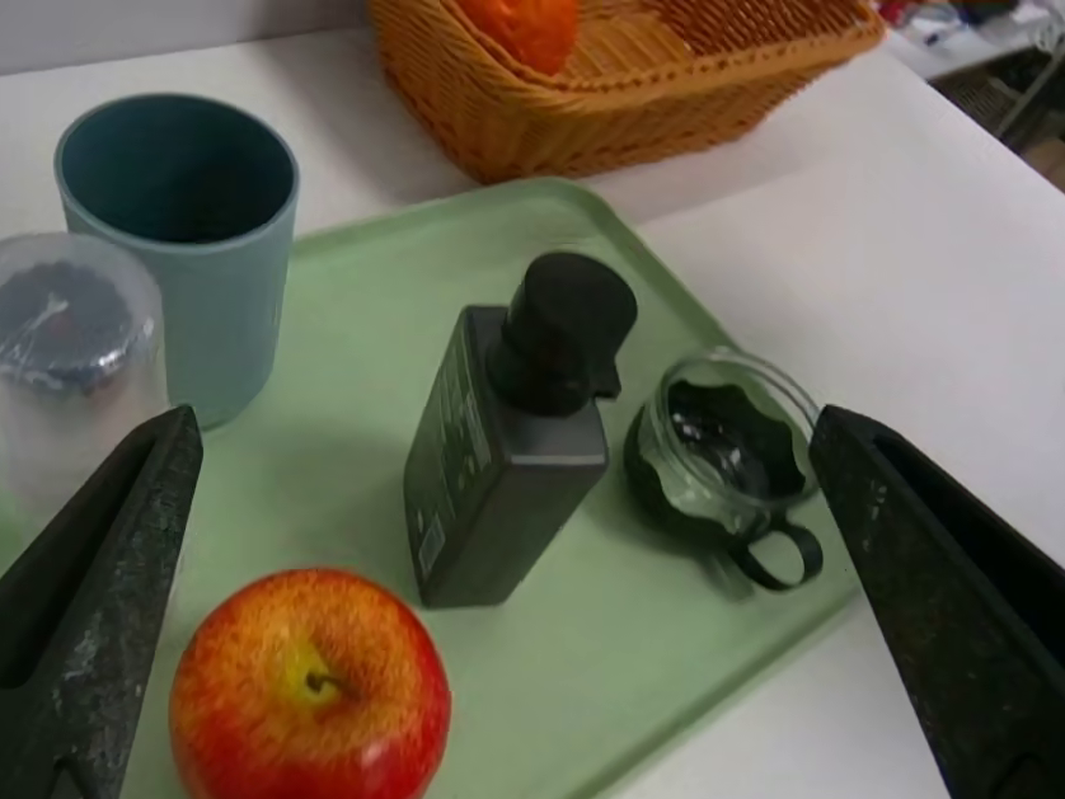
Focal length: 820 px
If I add a logo on one half, which half keeps it off the apple, right or left?
(A) left (B) right
(B)
If the black cap @ (572, 315) were nudged slightly to the left from the camera's view, would the black cap @ (572, 315) and the blue cup end up further apart or closer together?
(A) further apart (B) closer together
(B)
If fog creeps into the image from the bottom edge, which of the blue cup or the apple is swallowed first?
(A) the blue cup (B) the apple
(B)
Suppose someone mistakenly exchanged the positions of the blue cup and the black cap @ (572, 315). Would the black cap @ (572, 315) end up on the right or left of the blue cup from this camera's view?
(A) right (B) left
(B)
